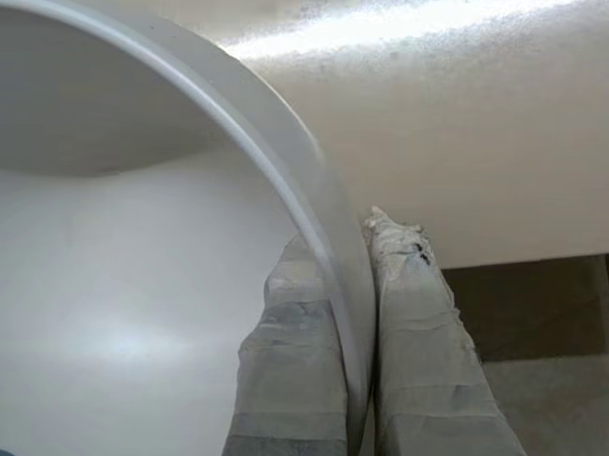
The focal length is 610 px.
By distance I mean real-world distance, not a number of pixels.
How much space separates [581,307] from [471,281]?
20.5 centimetres

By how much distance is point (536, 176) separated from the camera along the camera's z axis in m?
0.244

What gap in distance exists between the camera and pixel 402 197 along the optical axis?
25.3 centimetres

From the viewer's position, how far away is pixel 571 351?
3.678 ft

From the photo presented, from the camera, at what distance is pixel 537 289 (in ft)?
3.680

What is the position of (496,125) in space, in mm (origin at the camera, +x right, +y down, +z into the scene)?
(77, -41, 246)

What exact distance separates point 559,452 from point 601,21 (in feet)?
3.644

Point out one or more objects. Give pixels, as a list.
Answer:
- dish (27, 289)

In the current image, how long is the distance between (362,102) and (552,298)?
38.84 inches

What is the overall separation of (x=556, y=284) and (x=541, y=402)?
0.233 meters

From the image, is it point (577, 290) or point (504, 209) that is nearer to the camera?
point (504, 209)

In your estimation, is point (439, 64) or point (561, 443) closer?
point (439, 64)

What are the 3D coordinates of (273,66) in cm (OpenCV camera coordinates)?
(-1.3, -6.8, 26.0)

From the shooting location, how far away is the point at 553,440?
114.3 cm

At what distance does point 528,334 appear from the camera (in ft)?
3.715

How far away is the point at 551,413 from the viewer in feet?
3.735

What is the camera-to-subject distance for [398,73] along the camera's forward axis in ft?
0.825
